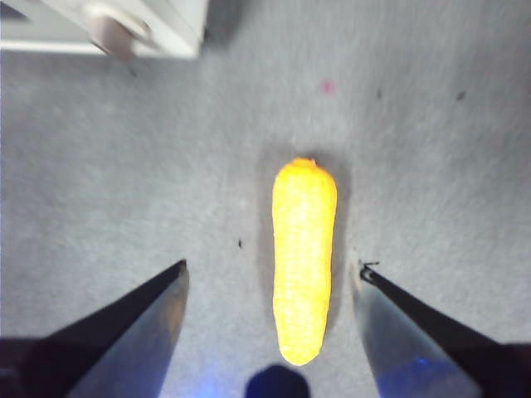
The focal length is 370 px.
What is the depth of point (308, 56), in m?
0.278
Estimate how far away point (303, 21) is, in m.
0.280
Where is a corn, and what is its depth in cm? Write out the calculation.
Pixel: (304, 258)
Opposite edges: (296, 365), (306, 158)
Span in the image = √((306 − 296)² + (365 − 158)²) = 207 px
Actual span ≈ 13.7 cm
Depth = focal length × actual span / span in the image = 370 × 13.7 / 207 = 24.5 cm
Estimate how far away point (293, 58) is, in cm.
28.1
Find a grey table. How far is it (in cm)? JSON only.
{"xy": [124, 182], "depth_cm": 30.6}
